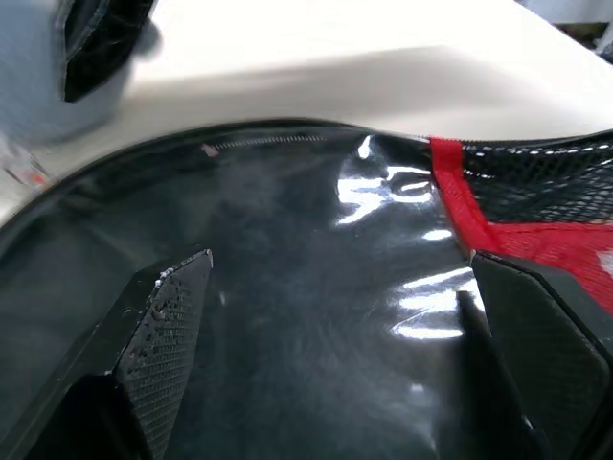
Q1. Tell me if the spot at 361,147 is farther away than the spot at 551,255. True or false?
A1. True.

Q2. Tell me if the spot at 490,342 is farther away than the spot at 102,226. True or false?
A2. False.

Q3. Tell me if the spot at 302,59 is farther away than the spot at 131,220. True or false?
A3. True.

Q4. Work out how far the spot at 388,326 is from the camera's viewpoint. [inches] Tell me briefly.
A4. The spot at 388,326 appears at a camera distance of 4.0in.

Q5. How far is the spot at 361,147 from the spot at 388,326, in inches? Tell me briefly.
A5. The Euclidean distance from the spot at 361,147 to the spot at 388,326 measures 2.9in.

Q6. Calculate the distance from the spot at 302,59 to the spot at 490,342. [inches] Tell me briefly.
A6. The spot at 302,59 and the spot at 490,342 are 8.2in apart.

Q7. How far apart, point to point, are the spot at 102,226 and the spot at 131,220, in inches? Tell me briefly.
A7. As the crow flies, the spot at 102,226 to the spot at 131,220 is 0.4in.

